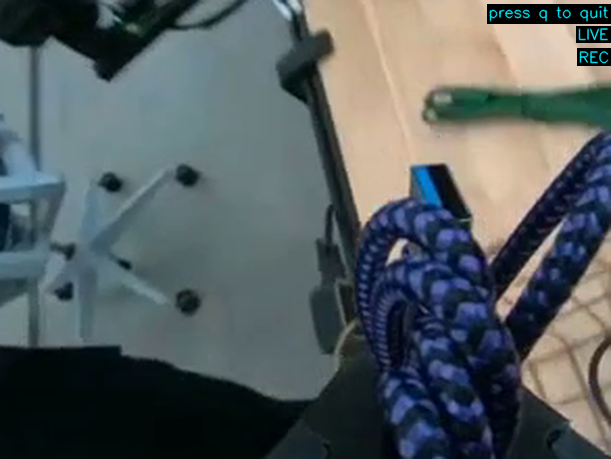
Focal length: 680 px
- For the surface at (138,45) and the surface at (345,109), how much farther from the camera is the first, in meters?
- 0.231 m
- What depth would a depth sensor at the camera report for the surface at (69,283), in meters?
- 2.138 m
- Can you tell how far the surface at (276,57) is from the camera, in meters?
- 1.949 m
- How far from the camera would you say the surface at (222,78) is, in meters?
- 2.085 m
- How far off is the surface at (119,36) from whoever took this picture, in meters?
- 0.787 m
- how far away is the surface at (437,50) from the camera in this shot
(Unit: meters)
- 0.522 m
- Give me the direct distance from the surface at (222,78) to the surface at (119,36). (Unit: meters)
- 1.321 m
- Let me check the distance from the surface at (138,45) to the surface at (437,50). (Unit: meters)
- 0.411 m
